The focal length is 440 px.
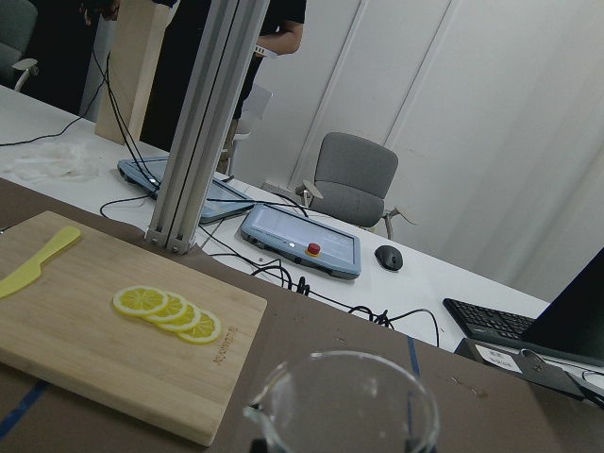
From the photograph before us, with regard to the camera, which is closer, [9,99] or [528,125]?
[9,99]

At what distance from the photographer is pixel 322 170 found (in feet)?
6.991

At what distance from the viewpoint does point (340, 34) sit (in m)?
2.291

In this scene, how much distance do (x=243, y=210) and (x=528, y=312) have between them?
857mm

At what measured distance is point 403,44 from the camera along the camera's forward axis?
2281 millimetres

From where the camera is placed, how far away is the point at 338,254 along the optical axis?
105.4 cm

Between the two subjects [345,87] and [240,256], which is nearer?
[240,256]

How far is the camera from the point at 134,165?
3.513ft

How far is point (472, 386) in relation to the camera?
63.4 centimetres

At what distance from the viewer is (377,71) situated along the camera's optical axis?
2341 mm

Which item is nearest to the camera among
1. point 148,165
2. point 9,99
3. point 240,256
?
point 240,256

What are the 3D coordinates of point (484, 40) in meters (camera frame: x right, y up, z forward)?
(0.937, 0.956, 2.250)

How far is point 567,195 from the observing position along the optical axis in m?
2.221

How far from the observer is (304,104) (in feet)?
7.992

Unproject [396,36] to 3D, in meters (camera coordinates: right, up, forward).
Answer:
(0.487, 0.982, 2.269)

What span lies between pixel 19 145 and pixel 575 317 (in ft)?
3.936

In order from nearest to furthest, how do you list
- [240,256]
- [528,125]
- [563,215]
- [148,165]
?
[240,256] → [148,165] → [563,215] → [528,125]

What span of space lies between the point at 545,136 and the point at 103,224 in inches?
95.60

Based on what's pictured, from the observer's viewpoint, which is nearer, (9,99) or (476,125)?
(9,99)

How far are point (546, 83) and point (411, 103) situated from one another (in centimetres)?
71.0

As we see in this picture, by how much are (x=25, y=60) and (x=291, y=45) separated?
4.686 ft

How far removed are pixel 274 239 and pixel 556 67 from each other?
206.7 cm

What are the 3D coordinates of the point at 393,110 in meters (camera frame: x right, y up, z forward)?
(0.496, 0.631, 2.411)
